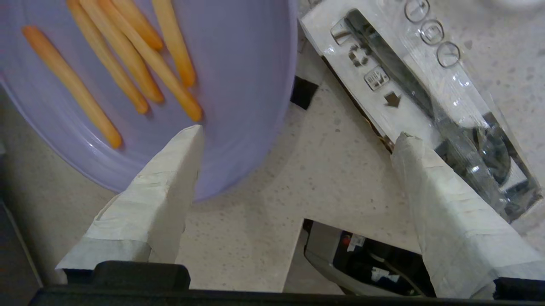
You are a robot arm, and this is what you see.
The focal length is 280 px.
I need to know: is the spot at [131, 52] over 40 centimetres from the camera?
No.

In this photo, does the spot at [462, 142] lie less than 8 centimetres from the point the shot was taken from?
No.

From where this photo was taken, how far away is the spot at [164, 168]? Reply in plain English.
Somewhere near 9.6 centimetres.

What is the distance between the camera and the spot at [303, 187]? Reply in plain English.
18.4 centimetres.

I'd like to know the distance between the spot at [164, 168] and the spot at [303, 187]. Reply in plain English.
Roughly 10.7 centimetres.

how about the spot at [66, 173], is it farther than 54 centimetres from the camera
No.

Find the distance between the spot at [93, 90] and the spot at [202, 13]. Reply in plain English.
approx 10.4 centimetres

